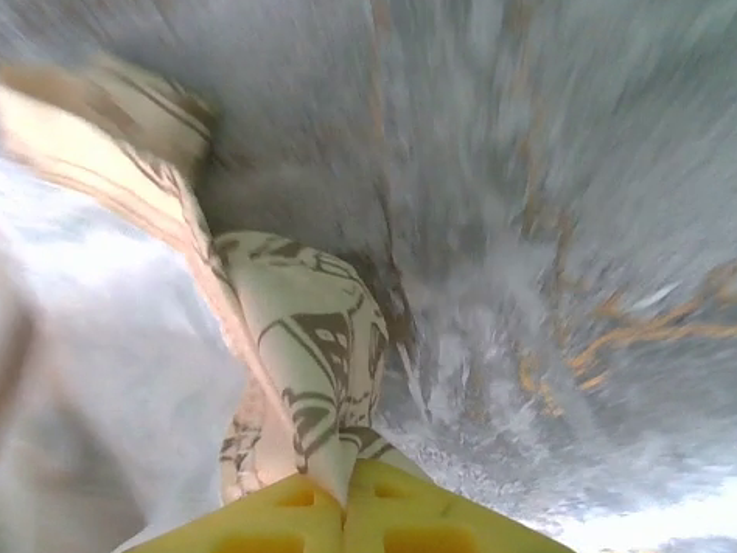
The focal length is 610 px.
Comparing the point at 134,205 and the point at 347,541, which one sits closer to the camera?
the point at 347,541

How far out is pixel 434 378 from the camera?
0.163 metres

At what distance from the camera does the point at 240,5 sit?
0.159 meters

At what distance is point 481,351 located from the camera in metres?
0.155

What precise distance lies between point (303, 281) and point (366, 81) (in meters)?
0.060

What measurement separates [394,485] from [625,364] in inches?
3.12

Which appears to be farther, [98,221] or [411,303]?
[98,221]

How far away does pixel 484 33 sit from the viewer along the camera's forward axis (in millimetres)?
134

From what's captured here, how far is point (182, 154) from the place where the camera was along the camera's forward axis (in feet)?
0.534

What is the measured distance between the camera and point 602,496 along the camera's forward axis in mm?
151

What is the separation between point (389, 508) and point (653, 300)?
0.086m

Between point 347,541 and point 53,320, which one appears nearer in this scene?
point 347,541

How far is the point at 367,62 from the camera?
0.148 m

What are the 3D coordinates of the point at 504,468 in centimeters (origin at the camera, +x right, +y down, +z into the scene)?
(3.5, 5.0, 16.1)

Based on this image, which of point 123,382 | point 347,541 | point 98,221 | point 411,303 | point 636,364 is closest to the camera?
point 347,541

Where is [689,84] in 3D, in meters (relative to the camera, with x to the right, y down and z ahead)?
(0.062, -0.037, 0.120)

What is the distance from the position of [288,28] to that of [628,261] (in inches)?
3.94

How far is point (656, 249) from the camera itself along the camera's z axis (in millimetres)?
131

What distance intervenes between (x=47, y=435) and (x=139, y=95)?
17.0 centimetres

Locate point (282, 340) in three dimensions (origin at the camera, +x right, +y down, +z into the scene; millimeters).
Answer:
(-14, 11, 100)

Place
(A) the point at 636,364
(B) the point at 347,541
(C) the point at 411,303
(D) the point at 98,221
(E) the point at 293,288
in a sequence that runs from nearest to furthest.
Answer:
(B) the point at 347,541, (E) the point at 293,288, (A) the point at 636,364, (C) the point at 411,303, (D) the point at 98,221

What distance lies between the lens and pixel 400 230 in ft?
0.512

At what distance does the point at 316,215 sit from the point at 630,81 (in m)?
0.082
